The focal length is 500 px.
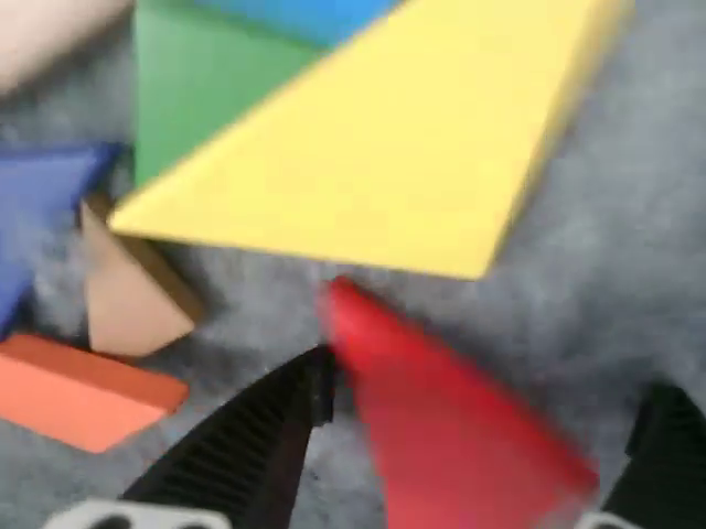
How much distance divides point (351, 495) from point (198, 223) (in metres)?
0.094

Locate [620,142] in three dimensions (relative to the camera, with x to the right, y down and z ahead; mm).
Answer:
(47, -20, 86)

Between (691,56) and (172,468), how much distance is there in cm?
10.5

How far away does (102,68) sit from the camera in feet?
0.306

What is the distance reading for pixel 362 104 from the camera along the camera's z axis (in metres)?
0.078

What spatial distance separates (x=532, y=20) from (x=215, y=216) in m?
0.058

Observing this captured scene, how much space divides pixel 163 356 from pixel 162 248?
1.20 inches

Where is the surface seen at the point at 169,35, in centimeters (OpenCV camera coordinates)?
(-2.9, -3.6, 8.2)

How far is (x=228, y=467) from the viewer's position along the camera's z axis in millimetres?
85

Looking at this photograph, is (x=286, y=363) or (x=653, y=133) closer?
(x=653, y=133)

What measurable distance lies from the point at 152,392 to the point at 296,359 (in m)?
0.031

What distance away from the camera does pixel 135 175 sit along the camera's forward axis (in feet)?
0.332

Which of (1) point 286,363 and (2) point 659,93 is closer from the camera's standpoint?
(2) point 659,93

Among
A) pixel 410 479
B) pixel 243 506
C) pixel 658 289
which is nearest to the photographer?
pixel 243 506

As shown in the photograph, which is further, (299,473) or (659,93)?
(299,473)

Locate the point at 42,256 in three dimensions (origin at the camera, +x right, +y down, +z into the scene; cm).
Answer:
(-6.1, 0.0, 10.1)

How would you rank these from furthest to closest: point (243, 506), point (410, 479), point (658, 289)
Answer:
point (410, 479) → point (658, 289) → point (243, 506)

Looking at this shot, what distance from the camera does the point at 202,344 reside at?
121mm

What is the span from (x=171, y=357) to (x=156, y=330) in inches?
0.65

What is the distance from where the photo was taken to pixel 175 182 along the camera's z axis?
0.280ft

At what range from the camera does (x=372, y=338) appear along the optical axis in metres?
0.102

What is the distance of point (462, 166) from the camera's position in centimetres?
8.2

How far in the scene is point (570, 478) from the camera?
0.364 feet
